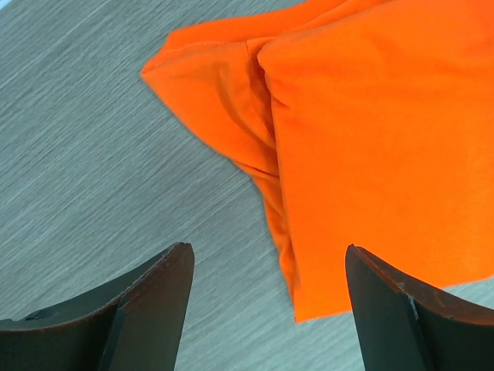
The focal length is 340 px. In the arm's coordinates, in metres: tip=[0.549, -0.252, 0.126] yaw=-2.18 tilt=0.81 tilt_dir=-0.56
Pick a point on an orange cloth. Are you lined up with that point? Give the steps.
Orange cloth: at (387, 124)
Spot straight below the gripper: (277, 225)
Offset right in the image ≈ 0.070 m
Offset up in the image ≈ 0.066 m
Image right, in the arm's axes = (cos(yaw), sin(yaw)) = (cos(-2.18), sin(-2.18)) = (-0.572, -0.820)
Image up, in the arm's axes = (-sin(yaw), cos(yaw)) = (0.820, -0.572)
Move = offset right × image right + offset up × image up = 0.070 × (-0.572, -0.820) + 0.066 × (0.820, -0.572) = (0.014, -0.095) m
Goal = tip + move = (0.549, -0.252) + (0.014, -0.095) = (0.563, -0.347) m
Distance to move = √(0.014² + (-0.095)²) = 0.096 m
Lined up (within 0.02 m)? 0.096 ≥ 0.02, so no
